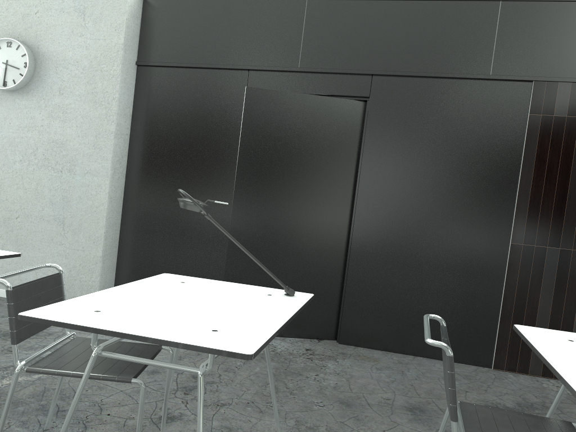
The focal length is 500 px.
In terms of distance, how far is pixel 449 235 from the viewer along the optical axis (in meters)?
3.50

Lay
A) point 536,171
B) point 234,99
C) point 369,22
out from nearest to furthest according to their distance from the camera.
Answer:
point 536,171, point 369,22, point 234,99

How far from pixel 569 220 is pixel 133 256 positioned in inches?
127

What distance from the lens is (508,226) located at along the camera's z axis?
3.41 metres

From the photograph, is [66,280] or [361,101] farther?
[66,280]

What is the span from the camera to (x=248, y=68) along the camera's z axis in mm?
3811

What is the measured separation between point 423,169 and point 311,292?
1214 millimetres

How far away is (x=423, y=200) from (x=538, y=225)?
30.2 inches

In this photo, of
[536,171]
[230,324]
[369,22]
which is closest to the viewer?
[230,324]

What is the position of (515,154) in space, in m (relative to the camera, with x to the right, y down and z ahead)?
(1.55, -0.42, 3.39)

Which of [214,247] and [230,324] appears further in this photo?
[214,247]

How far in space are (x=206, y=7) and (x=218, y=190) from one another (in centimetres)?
144

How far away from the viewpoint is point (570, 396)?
10.1 feet

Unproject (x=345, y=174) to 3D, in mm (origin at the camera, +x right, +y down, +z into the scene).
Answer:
(427, -310, 3694)

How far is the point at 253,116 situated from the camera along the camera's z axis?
11.8ft

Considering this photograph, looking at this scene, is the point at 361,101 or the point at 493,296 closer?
the point at 493,296

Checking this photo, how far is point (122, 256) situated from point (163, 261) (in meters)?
0.36

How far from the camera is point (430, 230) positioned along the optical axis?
11.6 feet

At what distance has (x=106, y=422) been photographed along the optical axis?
86.5 inches

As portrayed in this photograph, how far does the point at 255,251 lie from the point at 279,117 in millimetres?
990

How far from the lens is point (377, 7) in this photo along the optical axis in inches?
142

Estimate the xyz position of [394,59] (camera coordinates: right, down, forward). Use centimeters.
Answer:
(76, -112, 357)

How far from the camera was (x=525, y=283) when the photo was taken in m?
3.38
